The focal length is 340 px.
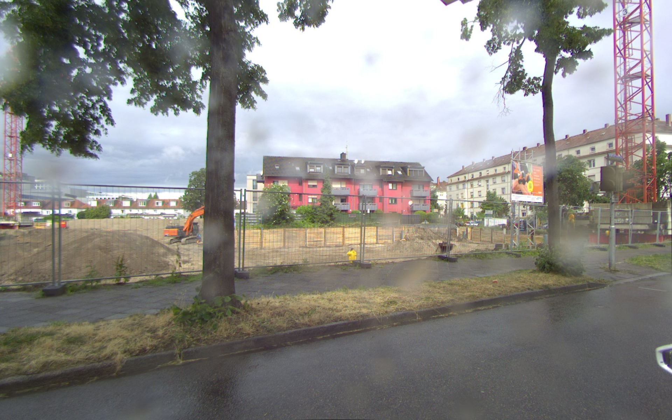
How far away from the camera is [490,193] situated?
7837 cm

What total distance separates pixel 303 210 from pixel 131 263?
29.7 m

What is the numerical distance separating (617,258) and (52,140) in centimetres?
1619

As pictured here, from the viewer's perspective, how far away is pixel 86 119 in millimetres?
5459

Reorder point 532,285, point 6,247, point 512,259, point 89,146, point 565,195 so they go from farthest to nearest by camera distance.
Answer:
point 565,195, point 6,247, point 512,259, point 532,285, point 89,146

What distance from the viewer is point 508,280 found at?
7506 mm

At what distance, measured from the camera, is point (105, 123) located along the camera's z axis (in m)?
5.67

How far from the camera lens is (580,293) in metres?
8.41

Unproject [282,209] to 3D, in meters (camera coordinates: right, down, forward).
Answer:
(-7.56, -0.33, 46.21)

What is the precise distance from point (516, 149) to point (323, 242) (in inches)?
1299

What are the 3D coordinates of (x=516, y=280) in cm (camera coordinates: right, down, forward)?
(394, 145, 764)

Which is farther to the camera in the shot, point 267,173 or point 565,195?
point 267,173

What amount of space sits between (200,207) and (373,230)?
48472 millimetres

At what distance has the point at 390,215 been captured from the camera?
5645 centimetres

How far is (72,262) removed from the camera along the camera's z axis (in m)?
23.6

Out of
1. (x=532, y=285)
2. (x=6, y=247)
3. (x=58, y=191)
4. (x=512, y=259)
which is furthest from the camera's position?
(x=6, y=247)

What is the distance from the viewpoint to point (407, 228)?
5675 cm

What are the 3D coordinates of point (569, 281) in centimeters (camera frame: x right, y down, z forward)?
(539, 155, 803)

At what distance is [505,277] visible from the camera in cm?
790

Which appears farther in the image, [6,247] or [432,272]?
[6,247]

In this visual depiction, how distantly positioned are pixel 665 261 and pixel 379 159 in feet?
212

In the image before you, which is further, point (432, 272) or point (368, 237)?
point (368, 237)

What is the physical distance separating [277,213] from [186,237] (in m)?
15.7
